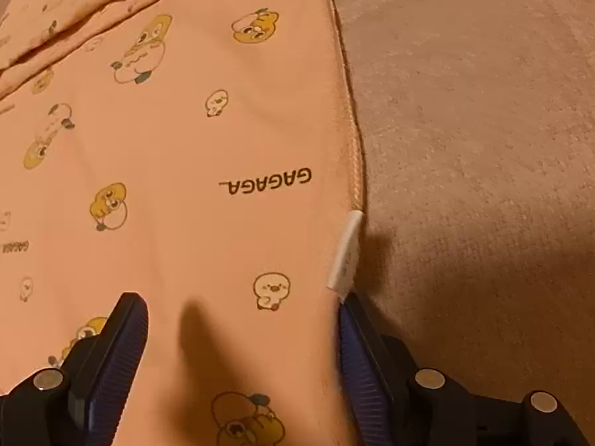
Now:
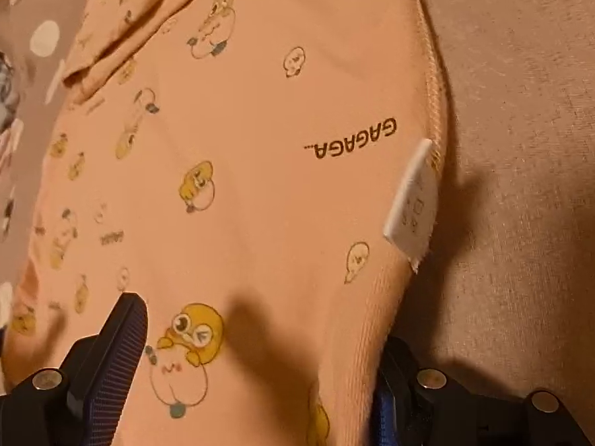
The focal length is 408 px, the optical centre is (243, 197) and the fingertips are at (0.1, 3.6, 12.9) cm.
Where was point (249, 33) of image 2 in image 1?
[175, 68]
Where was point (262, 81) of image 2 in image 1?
[183, 116]
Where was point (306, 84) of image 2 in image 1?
[226, 126]
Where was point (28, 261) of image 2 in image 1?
out of view
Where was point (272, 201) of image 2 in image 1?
[185, 229]
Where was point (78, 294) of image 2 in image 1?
out of view
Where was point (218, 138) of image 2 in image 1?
[134, 163]
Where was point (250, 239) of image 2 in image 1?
[161, 261]
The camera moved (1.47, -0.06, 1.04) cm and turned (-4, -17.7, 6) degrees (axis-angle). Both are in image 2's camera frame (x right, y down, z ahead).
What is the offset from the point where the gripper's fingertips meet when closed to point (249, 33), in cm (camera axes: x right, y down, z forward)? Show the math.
In image 1: (175, 68)
Lens distortion: too large to triangulate
Depth by eye: about 16.2 cm
Right of the camera: about 0.2 cm
Down from the camera: about -6.9 cm
From the fingertips = (right, down, depth) - fingertips = (0.2, -6.9, 16.2) - (0.1, 3.6, 12.9) = (0.1, -10.5, 3.3) cm
Is that point where the fingertips would close? no
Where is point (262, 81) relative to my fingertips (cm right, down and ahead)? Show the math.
In image 1: (183, 116)
Lens distortion: small
Corrected for the turn = (183, 116) rotated by (4, 17.7, -6) degrees = (300, 86)
Shift in x = 300 - 262 = 38 px
Pixels from centre = 300 - 243 = 57 px
Depth = (focal length * move right - pixels from centre * move ahead) / shift = (408 * 1.47 - 57 * 1.04) / 38 = (599.76 - 59.28) / 38 = 540.48 / 38 = 14.2 cm
Right of the camera: about 0.7 cm
Down from the camera: about -4.2 cm
From the fingertips = (right, down, depth) - fingertips = (0.7, -4.2, 14.2) - (0.1, 3.6, 12.9) = (0.6, -7.8, 1.3) cm
Is that point where the fingertips would close? no
